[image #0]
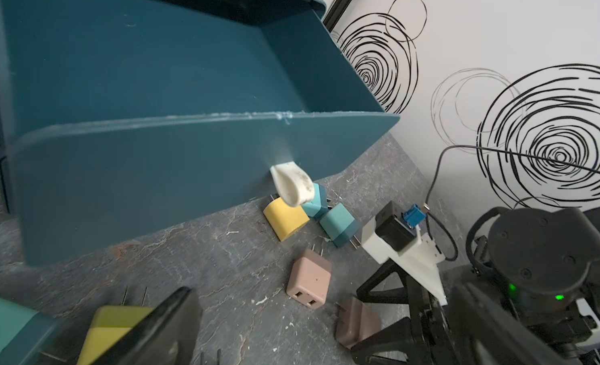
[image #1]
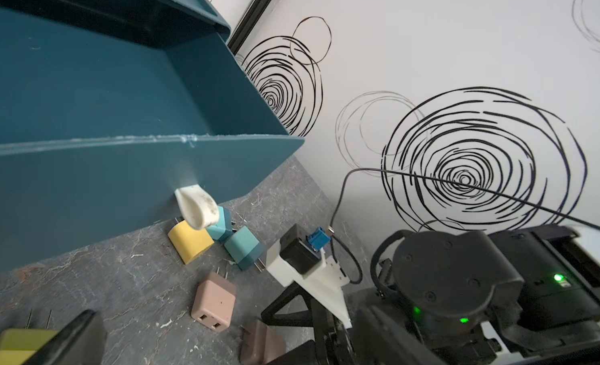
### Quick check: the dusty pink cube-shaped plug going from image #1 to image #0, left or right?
right

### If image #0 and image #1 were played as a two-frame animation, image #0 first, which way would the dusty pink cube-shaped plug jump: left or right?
left

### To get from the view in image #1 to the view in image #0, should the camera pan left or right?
left

